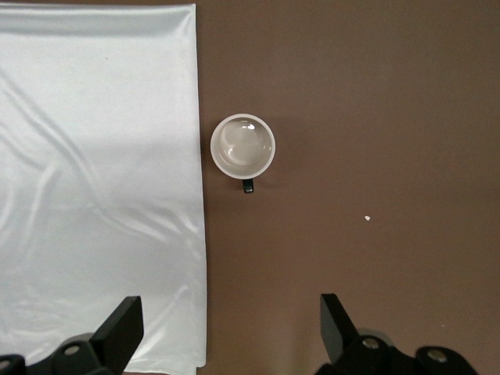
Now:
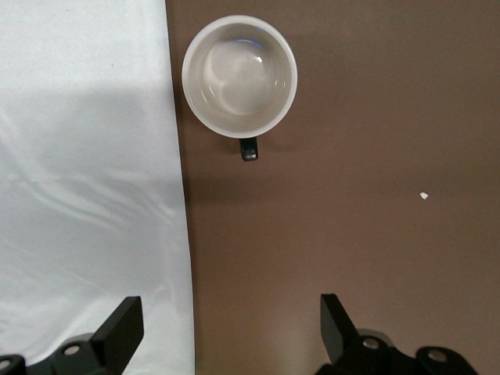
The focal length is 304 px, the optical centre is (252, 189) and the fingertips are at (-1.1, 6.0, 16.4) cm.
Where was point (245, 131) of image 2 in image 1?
[245, 175]
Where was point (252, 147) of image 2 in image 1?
[250, 185]
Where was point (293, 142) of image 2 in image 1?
[276, 181]
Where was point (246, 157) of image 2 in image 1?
[246, 191]
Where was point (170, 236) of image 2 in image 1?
[193, 248]
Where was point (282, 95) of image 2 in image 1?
[268, 153]
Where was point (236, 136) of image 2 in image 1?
[240, 178]
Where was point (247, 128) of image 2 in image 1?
[247, 173]
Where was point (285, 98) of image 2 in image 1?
[269, 155]
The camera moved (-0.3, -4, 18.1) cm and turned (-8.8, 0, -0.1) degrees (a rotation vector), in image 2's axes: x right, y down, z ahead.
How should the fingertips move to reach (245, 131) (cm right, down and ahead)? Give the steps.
Same point in image 1: (245, 175)
Lens distortion: small
Without the rotation = (245, 175) rotated by (8.8, 0, 0.1) degrees = (245, 127)
Parallax in y = 127 - 131 = -4 px, too small to triangulate
Estimated depth: about 26.8 cm
Right of the camera = (x - centre x) * depth / focal length = (245 - 252) * 26.8 / 304 = -0.6 cm
Down from the camera = (y - centre y) * depth / focal length = (131 - 189) * 26.8 / 304 = -5.1 cm
From the fingertips = (right, down, depth) - fingertips = (-0.6, -5.1, 26.8) - (-1.1, 6.0, 16.4) = (0.5, -11.1, 10.4) cm
Between the fingers? no
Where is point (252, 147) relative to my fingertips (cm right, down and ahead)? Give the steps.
Same point in image 1: (250, 185)
Lens distortion: small
Without the rotation = (250, 185) rotated by (8.8, 0, 0.1) degrees = (250, 138)
Parallax in y = 138 - 147 = -9 px, too small to triangulate
Estimated depth: about 30.1 cm
Right of the camera = (x - centre x) * depth / focal length = (252 - 252) * 30.1 / 304 = 0.0 cm
Down from the camera = (y - centre y) * depth / focal length = (147 - 189) * 30.1 / 304 = -4.2 cm
From the fingertips = (right, down, depth) - fingertips = (0.0, -4.2, 30.1) - (-1.1, 6.0, 16.4) = (1.1, -10.2, 13.7) cm
Between the fingers? no
